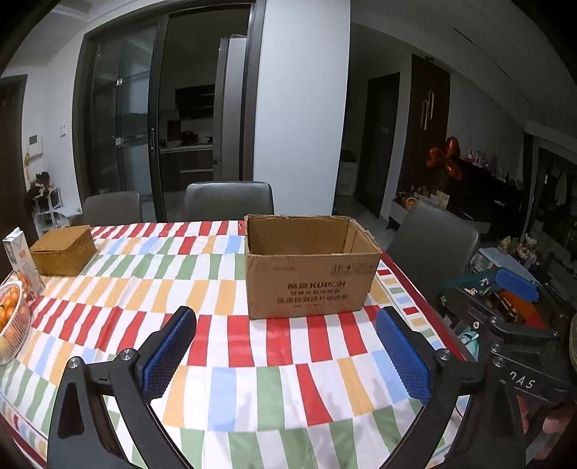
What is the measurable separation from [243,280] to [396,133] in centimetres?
273.1

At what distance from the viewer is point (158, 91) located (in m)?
1.093

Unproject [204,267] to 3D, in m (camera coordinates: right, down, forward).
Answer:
(-0.204, 0.054, 0.527)

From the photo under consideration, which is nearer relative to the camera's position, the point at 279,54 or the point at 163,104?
the point at 279,54

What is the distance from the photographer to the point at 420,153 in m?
2.129

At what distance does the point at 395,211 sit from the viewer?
2.402 metres

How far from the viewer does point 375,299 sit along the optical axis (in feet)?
1.522

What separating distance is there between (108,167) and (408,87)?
124.52 inches

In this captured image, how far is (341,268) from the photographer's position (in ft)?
1.163

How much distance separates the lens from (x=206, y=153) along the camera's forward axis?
9.935 feet

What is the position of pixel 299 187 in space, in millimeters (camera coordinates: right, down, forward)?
(93, -408, 1513)

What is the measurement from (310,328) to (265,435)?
0.216 metres

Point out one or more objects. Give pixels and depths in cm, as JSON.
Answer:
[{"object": "worktop", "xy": [224, 346], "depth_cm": 33.9}]

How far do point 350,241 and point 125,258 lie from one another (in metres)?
0.611

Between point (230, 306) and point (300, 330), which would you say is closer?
point (300, 330)

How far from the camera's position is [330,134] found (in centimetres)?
134.4

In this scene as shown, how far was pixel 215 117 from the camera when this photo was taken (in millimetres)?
1403

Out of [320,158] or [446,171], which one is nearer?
[320,158]
